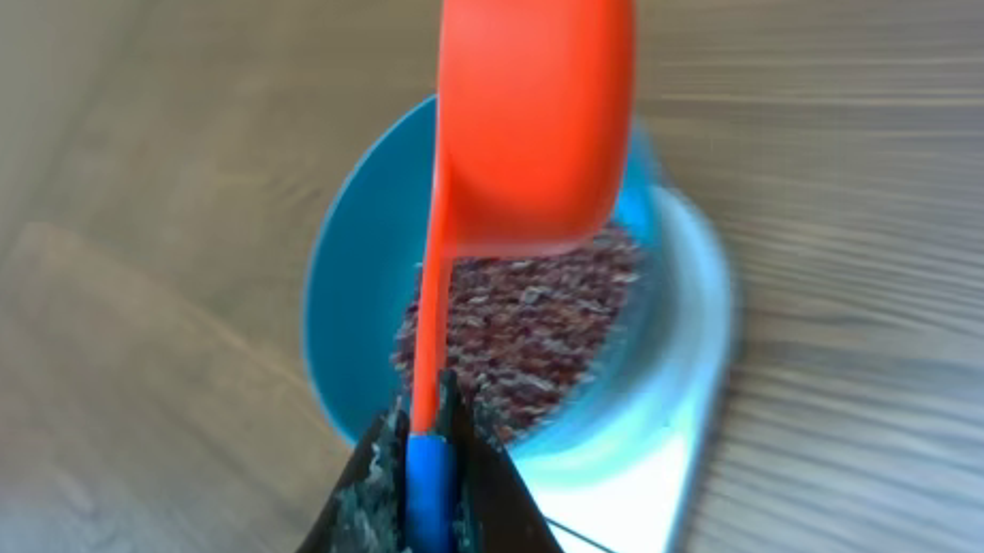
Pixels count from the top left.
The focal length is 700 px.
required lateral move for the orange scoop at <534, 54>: right
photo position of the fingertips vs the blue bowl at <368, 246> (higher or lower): lower
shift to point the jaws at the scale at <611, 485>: 6 centimetres right / 15 centimetres down
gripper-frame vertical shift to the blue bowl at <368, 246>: 9 centimetres down
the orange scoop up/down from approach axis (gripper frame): 5 centimetres up
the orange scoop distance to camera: 10 centimetres
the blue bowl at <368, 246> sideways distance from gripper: 4 centimetres left
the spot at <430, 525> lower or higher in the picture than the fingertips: lower
